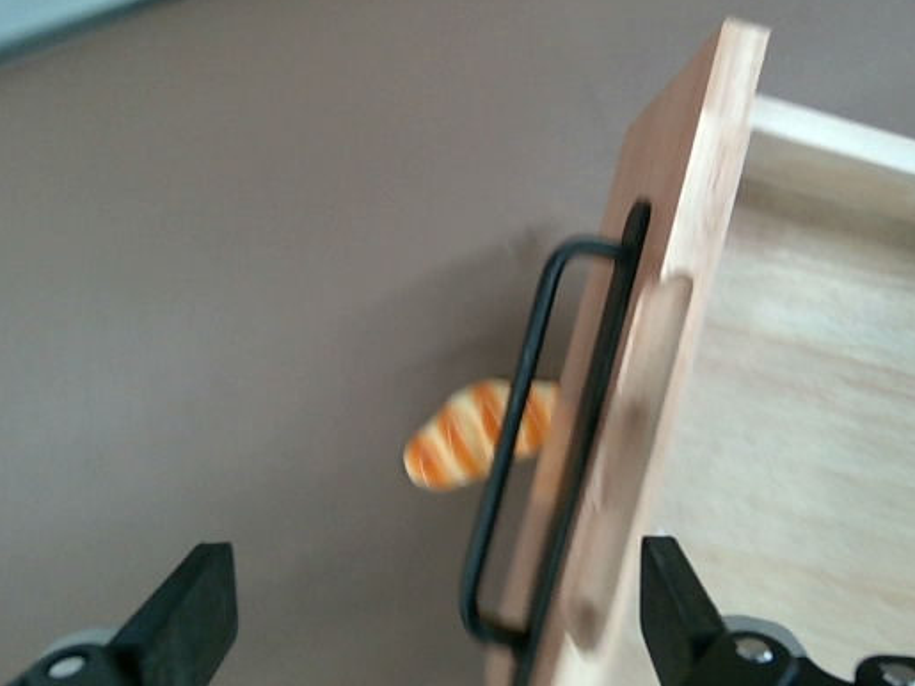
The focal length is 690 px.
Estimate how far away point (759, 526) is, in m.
0.335
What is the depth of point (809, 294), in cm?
34.0
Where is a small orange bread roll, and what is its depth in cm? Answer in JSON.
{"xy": [450, 452], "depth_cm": 52.5}
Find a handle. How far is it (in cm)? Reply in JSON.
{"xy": [525, 638], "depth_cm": 26.9}
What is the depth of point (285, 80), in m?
0.537
